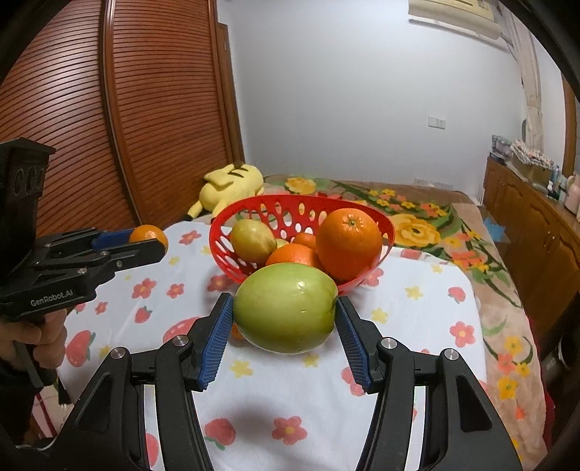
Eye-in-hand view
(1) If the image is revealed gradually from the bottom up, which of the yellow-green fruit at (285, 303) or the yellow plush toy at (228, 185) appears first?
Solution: the yellow-green fruit
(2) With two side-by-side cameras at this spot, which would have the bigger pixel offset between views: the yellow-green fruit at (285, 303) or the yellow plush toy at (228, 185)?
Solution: the yellow-green fruit
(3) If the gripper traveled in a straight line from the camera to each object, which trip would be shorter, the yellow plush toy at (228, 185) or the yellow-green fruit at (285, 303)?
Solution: the yellow-green fruit
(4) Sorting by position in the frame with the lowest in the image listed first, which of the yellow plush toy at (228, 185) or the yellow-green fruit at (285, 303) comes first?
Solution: the yellow-green fruit
